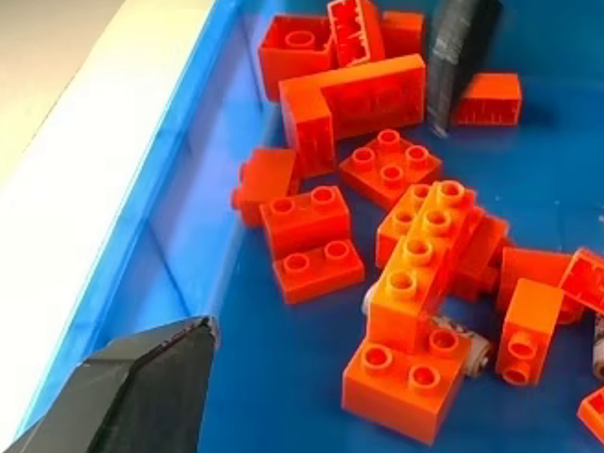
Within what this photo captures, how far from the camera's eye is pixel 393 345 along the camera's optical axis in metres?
0.211

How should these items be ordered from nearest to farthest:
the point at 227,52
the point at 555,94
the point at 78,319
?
the point at 78,319 → the point at 227,52 → the point at 555,94

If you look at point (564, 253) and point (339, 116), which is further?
point (339, 116)

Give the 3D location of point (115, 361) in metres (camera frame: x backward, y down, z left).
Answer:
(-0.080, 0.015, 0.020)

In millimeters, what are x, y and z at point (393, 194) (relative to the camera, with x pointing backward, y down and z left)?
(-277, -12, -34)

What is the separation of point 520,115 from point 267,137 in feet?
0.362

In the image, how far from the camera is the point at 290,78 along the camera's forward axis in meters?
0.319

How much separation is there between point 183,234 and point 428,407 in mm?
94

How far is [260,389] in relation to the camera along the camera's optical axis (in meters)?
0.234

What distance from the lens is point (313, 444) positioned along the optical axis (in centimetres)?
21.9

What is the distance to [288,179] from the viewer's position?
0.924 feet

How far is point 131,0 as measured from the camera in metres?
0.414

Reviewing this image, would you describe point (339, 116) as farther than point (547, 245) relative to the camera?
Yes

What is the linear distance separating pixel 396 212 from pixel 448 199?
0.028m

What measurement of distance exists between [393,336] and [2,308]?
5.81 inches

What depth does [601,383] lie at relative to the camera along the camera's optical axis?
0.221 metres

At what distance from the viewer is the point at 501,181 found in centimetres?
29.0

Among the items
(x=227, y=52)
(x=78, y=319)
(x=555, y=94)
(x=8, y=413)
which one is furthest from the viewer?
(x=555, y=94)

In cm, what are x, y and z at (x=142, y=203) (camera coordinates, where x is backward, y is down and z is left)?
(-21.6, -0.6, 4.5)

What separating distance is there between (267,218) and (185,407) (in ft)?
0.577

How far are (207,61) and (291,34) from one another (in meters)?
0.070

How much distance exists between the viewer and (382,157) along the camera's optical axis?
0.292m
